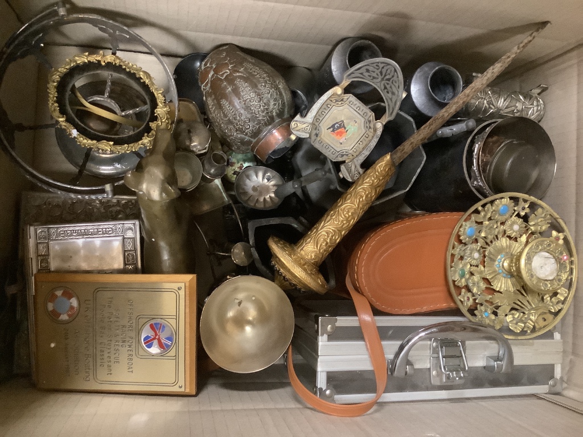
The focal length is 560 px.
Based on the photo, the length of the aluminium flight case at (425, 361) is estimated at 11.1 inches.
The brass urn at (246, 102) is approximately 3.3 inches in width.
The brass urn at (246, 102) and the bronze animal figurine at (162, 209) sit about 5.3 inches from each other.
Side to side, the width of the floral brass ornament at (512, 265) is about 5.4 inches.
